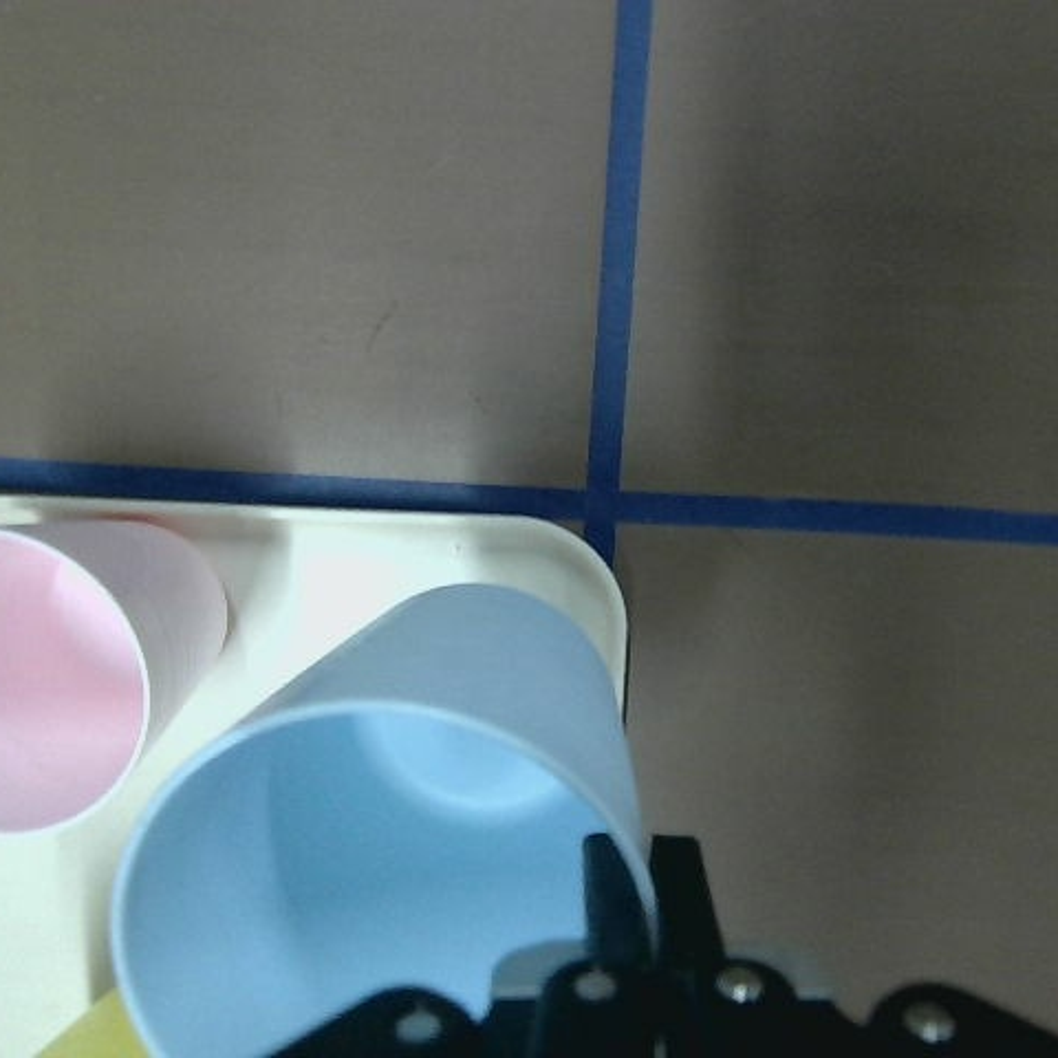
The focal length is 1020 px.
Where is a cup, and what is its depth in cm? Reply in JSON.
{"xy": [373, 838], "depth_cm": 20.1}
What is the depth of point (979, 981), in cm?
33.7
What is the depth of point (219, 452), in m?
0.312
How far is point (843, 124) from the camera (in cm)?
29.5
